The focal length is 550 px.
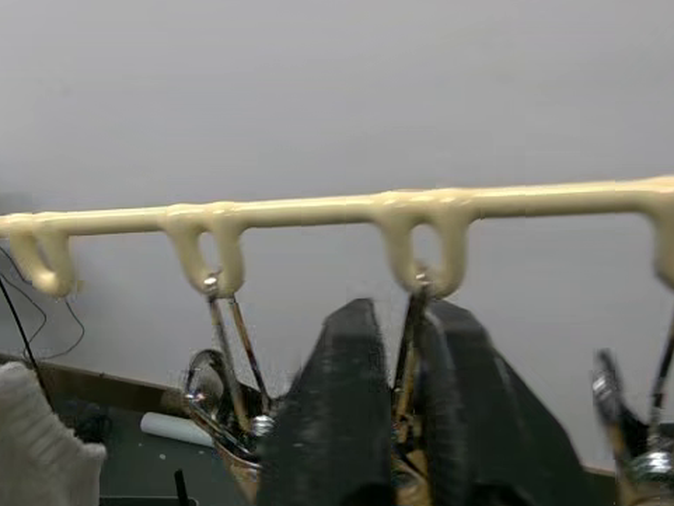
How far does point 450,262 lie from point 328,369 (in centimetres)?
4.0

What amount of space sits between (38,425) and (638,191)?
0.203 metres

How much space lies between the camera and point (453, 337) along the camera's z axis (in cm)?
8.3

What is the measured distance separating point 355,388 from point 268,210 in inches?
2.20

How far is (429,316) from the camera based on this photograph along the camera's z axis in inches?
3.51

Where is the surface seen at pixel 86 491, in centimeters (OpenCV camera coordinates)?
(-10.0, 9.5, 21.8)

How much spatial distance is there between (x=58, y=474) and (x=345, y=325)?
17.3 centimetres

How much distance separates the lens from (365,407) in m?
0.068

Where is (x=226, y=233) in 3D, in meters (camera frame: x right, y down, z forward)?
(-0.024, -0.004, 0.123)

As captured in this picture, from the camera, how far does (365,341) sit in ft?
0.267

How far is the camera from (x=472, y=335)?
0.083 meters

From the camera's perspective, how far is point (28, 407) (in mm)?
193

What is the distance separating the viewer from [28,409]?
0.633 feet

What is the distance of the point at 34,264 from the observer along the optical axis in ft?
0.542

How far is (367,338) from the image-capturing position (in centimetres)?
8.2

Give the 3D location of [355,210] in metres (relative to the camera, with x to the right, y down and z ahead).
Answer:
(0.004, -0.008, 0.108)

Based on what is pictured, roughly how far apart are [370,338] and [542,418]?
0.026 metres

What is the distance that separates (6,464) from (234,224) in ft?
0.430
